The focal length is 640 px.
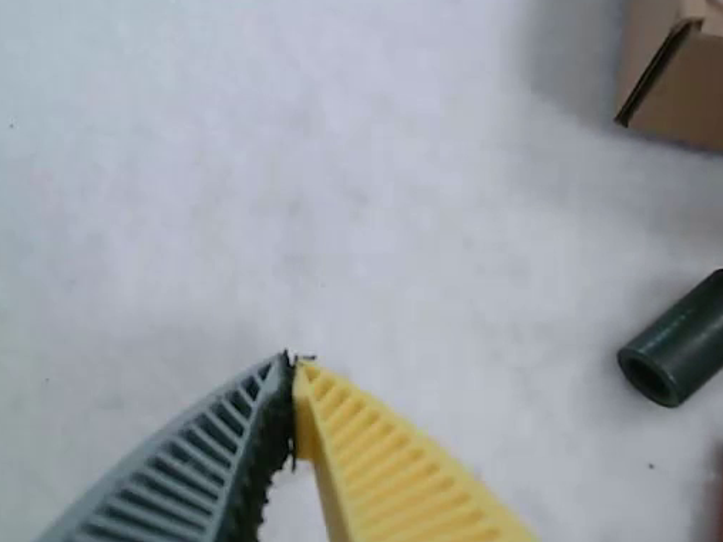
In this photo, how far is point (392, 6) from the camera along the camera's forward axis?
210mm

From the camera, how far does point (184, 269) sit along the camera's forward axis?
0.177 meters

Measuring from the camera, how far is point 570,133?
19.1 cm

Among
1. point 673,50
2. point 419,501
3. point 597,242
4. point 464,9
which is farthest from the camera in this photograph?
point 464,9

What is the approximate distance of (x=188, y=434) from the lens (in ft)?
0.332

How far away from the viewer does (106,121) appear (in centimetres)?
19.6

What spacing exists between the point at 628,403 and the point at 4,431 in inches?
6.14

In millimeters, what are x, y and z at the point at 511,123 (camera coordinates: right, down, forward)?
(44, -44, 193)

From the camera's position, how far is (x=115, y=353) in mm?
168

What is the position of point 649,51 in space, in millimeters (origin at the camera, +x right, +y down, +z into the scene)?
(70, -53, 160)

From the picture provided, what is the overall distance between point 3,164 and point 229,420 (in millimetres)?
134

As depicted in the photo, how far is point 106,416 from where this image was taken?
16.2 cm

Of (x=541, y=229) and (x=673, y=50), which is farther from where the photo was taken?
(x=541, y=229)

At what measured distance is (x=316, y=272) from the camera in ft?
0.577

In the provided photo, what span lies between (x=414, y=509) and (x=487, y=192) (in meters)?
0.113

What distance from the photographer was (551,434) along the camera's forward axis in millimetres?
160

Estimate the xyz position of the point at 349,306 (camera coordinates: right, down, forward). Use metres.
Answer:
(-0.003, 0.010, 0.172)

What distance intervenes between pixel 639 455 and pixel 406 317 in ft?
0.208

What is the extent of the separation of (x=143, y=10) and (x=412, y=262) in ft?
0.418

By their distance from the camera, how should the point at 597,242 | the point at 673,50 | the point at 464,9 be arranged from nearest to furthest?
1. the point at 673,50
2. the point at 597,242
3. the point at 464,9

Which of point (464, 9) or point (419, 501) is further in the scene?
point (464, 9)

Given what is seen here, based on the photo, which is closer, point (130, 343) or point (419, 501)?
point (419, 501)

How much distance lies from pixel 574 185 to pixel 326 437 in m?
0.115
